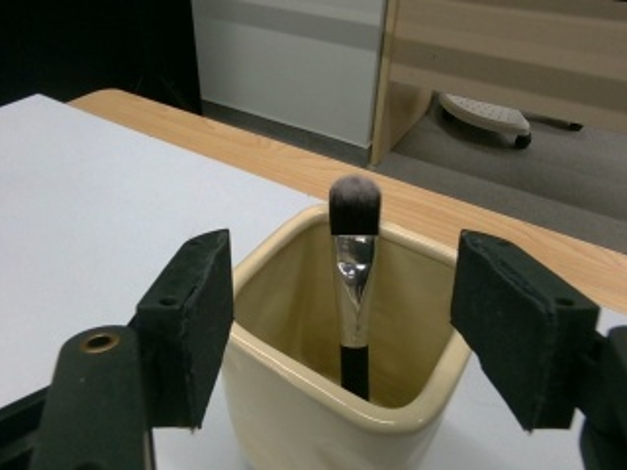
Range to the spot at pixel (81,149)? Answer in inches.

16.8

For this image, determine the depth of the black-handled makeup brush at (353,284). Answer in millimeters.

133

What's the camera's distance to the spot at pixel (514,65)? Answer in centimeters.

117.0

